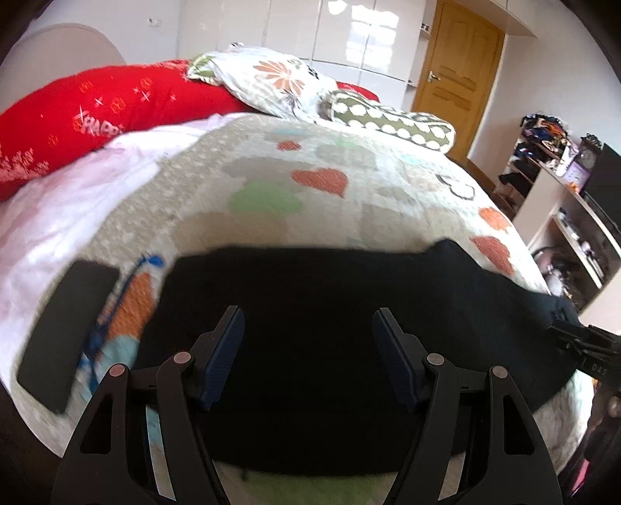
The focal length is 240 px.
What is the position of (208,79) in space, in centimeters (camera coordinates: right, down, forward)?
(-27.3, -48.3, 49.0)

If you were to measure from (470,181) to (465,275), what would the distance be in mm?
453

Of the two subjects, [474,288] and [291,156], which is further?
[291,156]

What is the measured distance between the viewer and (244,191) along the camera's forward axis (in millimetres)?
311

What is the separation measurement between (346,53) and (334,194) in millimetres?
1967

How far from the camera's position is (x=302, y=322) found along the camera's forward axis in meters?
0.158

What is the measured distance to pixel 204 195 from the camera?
0.294 meters

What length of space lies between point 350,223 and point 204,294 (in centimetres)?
19.6

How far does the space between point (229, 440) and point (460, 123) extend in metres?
3.390

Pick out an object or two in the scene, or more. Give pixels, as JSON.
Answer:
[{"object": "phone", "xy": [68, 326]}]

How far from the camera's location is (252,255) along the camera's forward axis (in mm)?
182

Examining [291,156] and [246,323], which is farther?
[291,156]

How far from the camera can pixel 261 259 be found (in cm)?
18.2

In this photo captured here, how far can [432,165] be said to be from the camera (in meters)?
0.515

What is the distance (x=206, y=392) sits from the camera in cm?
6.0

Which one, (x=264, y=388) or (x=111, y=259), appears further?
(x=111, y=259)

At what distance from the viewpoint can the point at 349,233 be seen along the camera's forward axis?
0.275 m

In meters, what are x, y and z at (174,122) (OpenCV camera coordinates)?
(-0.361, -0.357, 0.503)
